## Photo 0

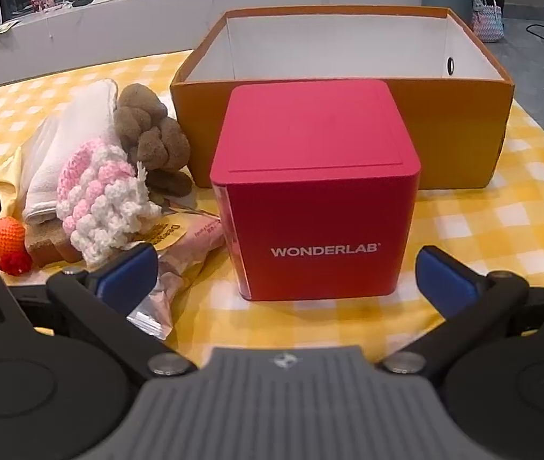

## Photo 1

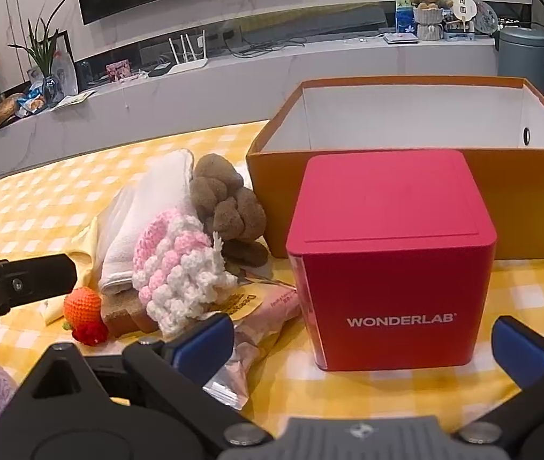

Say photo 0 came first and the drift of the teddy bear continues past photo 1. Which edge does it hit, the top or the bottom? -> The bottom.
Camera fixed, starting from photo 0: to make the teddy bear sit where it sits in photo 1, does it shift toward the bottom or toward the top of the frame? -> Toward the bottom.
